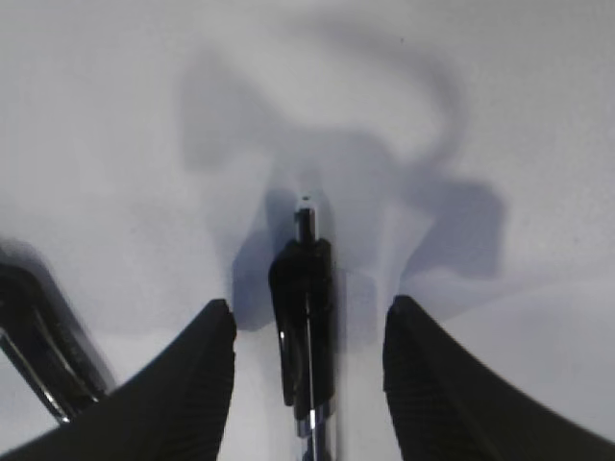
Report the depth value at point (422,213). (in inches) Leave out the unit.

4.6

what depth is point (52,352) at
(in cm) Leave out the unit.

12.7

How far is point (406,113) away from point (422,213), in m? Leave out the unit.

0.025

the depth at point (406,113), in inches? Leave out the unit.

4.3

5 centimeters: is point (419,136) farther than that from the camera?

yes

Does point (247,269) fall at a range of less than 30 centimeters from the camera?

yes

